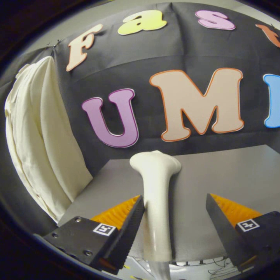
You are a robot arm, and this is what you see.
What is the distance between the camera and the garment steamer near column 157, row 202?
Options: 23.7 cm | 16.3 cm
16.3 cm
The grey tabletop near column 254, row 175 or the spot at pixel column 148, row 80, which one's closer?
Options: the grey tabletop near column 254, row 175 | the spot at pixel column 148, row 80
the grey tabletop near column 254, row 175
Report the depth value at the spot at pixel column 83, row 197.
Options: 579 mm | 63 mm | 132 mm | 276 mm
276 mm
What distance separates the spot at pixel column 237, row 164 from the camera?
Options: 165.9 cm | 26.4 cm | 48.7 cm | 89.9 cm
26.4 cm
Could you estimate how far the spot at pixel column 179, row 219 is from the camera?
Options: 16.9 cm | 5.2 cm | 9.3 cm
16.9 cm
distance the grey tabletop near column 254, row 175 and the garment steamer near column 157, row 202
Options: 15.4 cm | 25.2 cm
25.2 cm
